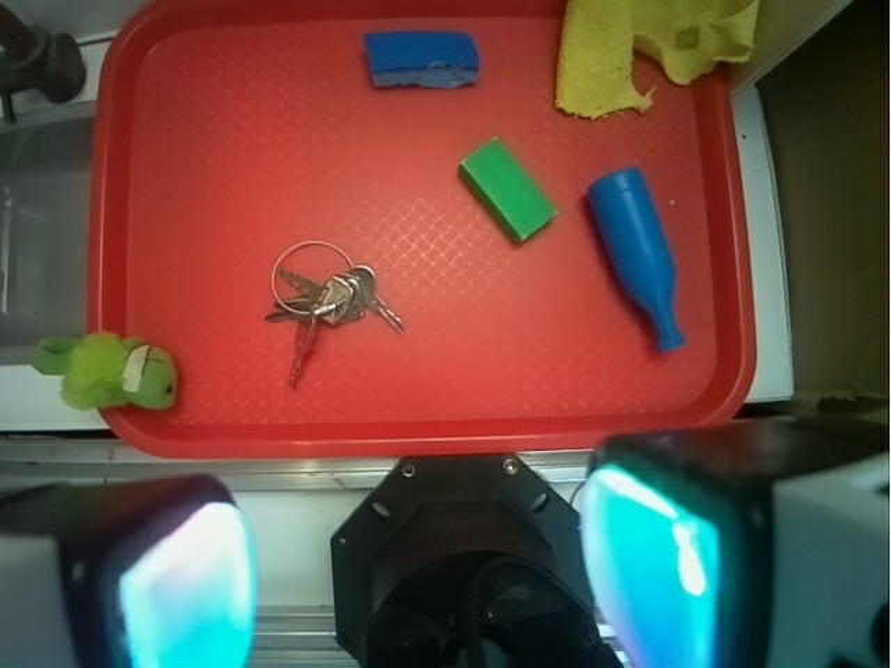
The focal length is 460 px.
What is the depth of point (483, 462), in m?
0.28
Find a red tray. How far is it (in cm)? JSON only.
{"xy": [209, 169], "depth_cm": 31.0}
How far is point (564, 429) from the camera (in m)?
0.29
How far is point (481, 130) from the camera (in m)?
0.31
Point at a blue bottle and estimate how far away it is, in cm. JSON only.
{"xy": [636, 249], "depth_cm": 28.5}
